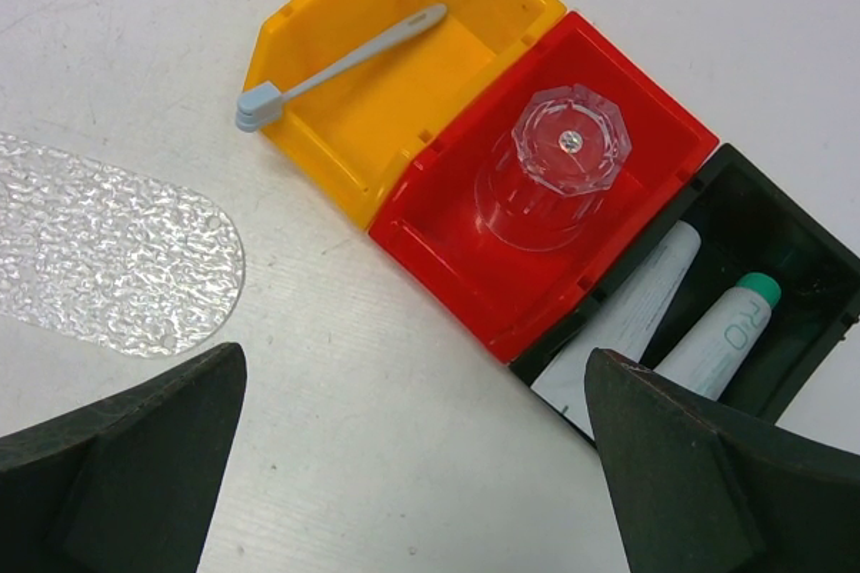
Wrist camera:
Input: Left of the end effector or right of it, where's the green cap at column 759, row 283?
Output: right
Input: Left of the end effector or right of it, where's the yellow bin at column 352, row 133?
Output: left
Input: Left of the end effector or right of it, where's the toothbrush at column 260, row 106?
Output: left
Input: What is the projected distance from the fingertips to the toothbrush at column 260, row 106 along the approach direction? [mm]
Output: about 214 millimetres
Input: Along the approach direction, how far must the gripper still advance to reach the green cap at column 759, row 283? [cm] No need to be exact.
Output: about 16 centimetres
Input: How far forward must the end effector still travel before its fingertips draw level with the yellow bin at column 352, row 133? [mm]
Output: about 260 millimetres
